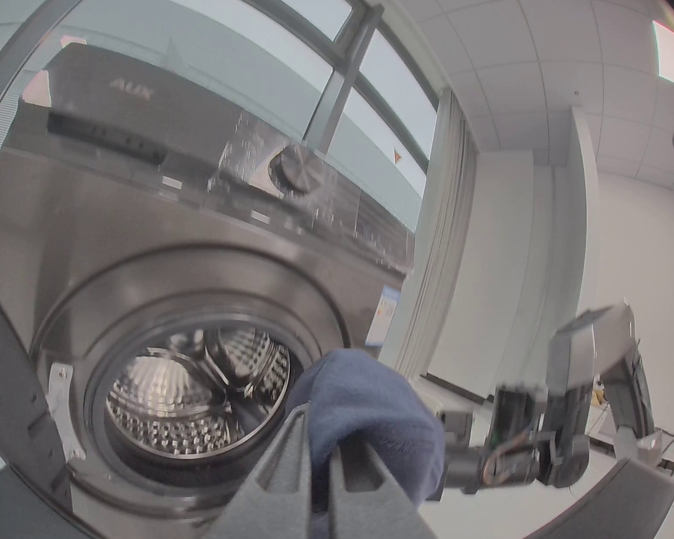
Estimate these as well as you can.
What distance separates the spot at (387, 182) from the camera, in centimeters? Approximately 159.6 centimeters.
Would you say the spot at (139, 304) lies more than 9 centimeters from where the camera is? Yes
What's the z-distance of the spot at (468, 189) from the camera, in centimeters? The camera is 224.2 centimeters from the spot at (468, 189).
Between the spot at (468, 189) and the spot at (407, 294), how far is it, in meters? Close to 1.551 meters.
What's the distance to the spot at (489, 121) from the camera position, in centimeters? Maybe 192.9 centimeters.
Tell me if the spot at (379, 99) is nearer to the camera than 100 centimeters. No
